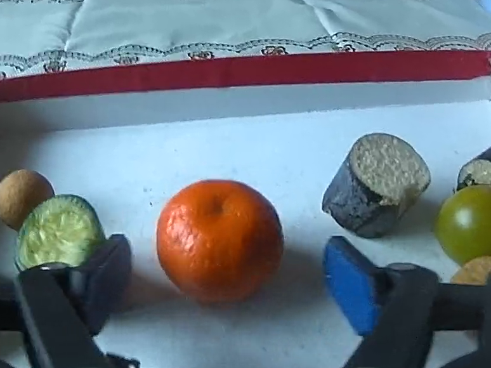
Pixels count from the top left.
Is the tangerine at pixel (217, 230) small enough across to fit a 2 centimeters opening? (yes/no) No.
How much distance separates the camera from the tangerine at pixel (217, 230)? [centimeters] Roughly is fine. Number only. 15
